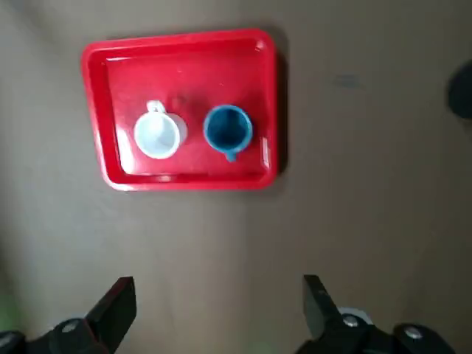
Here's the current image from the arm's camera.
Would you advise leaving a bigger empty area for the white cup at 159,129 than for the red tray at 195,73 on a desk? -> No.
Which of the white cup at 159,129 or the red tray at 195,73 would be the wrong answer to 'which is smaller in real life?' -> The red tray.
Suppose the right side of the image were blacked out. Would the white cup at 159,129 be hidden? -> No.
